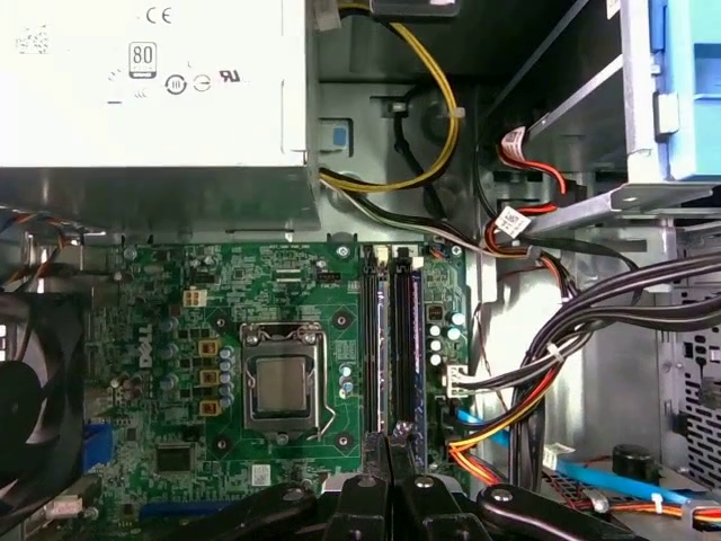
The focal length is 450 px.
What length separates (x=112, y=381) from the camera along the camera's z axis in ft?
0.89

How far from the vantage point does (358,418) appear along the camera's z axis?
0.921 ft

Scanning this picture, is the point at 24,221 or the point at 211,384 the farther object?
the point at 211,384

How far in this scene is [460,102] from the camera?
29.9cm

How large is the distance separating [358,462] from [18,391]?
0.18m

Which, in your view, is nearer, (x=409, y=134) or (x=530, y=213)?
(x=530, y=213)

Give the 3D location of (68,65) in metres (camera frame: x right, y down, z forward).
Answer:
(-0.091, -0.066, 0.139)

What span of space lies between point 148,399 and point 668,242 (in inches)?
12.73

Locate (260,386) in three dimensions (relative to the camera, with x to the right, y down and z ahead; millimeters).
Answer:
(-60, 67, 272)

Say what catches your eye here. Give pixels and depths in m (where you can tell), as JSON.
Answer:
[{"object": "fan", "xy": [34, 383], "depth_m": 0.190}, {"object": "cables", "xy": [537, 347]}, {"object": "power supply", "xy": [148, 90], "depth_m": 0.140}]

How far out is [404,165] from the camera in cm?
29.9

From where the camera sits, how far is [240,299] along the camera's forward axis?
0.918 ft

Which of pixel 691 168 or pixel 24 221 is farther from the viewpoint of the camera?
pixel 24 221

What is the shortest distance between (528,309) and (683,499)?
13.2 centimetres

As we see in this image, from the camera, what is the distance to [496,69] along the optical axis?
0.28 metres

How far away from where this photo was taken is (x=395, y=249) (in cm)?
28.4

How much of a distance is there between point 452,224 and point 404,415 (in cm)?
12.7

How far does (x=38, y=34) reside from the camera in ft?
0.45
